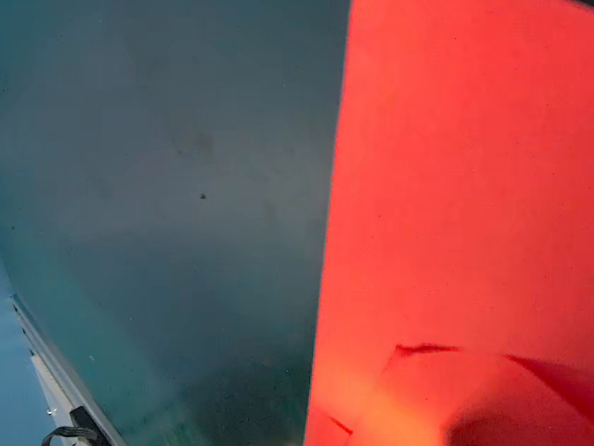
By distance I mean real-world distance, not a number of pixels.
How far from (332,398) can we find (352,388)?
0.011 m

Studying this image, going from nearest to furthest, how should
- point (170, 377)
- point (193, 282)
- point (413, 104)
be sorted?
point (413, 104), point (193, 282), point (170, 377)

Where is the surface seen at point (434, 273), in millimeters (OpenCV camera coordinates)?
(24, 8, 79)

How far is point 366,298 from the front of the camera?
9.9 centimetres

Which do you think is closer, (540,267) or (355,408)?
(540,267)

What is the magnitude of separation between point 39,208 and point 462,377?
33.3 cm

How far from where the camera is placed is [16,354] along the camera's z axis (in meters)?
0.698

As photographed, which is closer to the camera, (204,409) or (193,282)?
(193,282)

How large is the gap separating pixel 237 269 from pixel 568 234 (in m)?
0.109

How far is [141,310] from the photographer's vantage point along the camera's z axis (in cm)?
24.6

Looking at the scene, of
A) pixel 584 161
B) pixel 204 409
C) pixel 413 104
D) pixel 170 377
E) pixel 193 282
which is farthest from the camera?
pixel 170 377

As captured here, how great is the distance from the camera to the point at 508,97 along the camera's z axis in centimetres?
5.8

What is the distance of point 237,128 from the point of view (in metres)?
0.124

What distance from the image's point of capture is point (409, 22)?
0.221ft

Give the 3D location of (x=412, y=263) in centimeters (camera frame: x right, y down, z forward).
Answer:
(2.1, 0.7, 8.3)

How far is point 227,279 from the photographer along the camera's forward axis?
159 mm

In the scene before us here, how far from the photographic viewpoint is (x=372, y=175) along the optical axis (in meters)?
0.086

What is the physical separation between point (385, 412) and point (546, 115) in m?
0.073

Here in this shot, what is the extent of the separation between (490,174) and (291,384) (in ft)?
0.334

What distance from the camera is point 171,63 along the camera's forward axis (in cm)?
14.1

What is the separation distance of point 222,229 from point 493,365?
0.094 m

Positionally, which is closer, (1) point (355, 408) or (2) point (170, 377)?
(1) point (355, 408)

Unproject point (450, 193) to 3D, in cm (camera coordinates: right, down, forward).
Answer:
(2.4, -0.4, 7.1)
